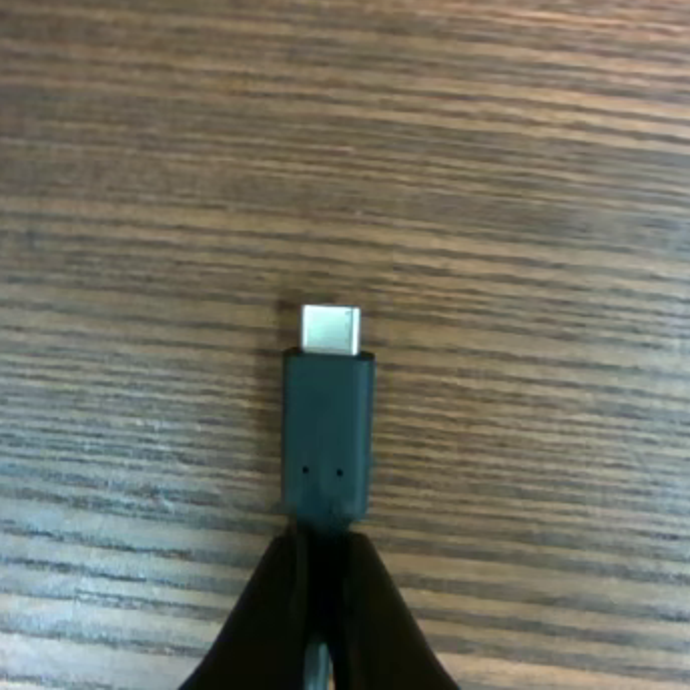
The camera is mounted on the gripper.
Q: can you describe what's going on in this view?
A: a dark cable connector with a shiny metal tip is pointing up the frame over a brown wood-grain surface. dark gripper fingers come in from the bottom edge, right at the base of the connector. nothing else is lying on the surface.
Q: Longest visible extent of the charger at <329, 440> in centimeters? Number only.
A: 3.1
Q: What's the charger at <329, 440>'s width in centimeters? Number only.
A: 1.2
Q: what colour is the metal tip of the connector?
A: silver
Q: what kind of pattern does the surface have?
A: streaky wood grain running side to side
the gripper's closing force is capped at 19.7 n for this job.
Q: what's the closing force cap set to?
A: 19.7 n
